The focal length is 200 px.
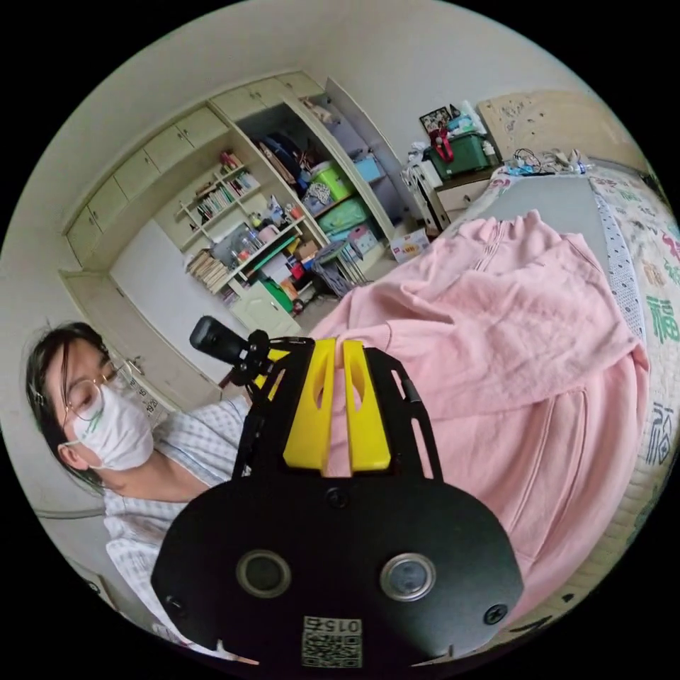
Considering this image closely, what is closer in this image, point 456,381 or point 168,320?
point 456,381

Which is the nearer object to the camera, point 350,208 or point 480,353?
point 480,353

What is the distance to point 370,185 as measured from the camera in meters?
2.226

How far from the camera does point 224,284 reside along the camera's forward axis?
187.6 centimetres

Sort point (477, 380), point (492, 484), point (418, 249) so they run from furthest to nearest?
point (418, 249)
point (477, 380)
point (492, 484)

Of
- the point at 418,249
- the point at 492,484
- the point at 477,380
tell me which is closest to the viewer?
the point at 492,484

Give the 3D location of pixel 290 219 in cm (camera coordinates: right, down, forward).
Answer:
(-56.9, -143.2, 200.6)

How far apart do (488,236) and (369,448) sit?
636 mm

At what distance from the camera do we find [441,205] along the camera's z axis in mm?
1544

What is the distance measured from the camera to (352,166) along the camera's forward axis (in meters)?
1.819

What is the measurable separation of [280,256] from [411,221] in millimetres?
1956

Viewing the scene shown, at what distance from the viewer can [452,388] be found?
23.3 cm

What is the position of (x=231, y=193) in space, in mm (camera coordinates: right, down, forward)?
(-1425, -1959, 1946)

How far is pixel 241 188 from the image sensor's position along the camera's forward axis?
1970 mm

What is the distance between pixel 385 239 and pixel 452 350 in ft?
8.503

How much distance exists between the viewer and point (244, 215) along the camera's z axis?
2.191m

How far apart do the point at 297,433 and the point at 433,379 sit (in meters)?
0.239

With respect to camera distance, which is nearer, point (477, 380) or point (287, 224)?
point (477, 380)

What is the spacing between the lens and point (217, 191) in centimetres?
186.6

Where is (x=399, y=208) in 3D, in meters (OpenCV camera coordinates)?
(0.883, -1.997, 2.491)

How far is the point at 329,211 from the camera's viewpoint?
82.63 inches

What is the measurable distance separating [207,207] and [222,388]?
256.6 centimetres

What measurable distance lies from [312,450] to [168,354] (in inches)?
121.70
